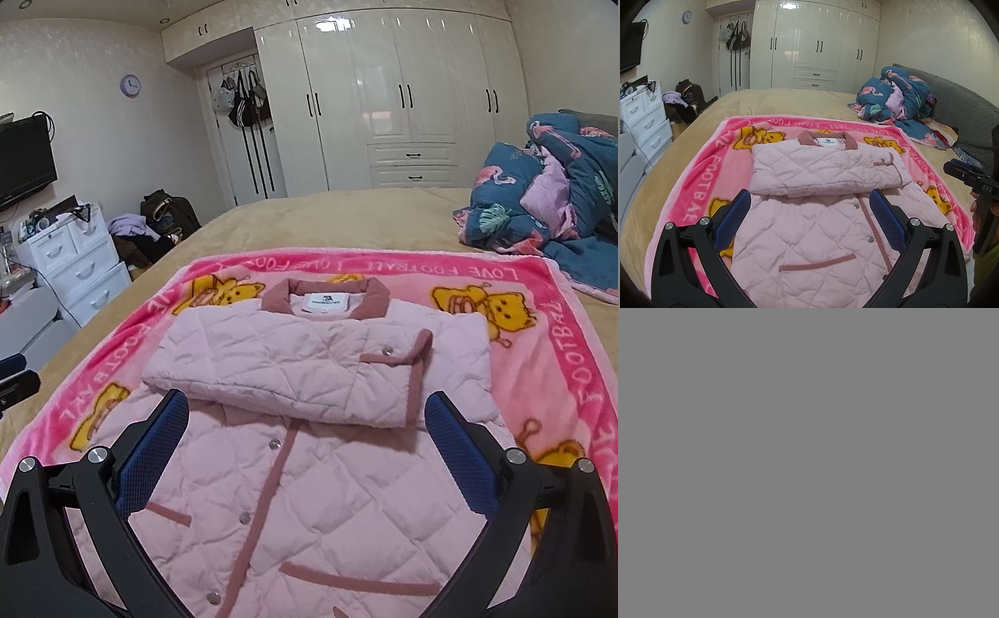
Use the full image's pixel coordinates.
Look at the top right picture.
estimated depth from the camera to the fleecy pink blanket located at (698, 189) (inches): 12.7
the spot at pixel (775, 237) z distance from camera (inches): 9.6
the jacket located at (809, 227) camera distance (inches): 10.8
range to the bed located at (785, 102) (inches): 44.2
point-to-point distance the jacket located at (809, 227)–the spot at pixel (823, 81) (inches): 104.7
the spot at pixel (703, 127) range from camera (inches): 25.6
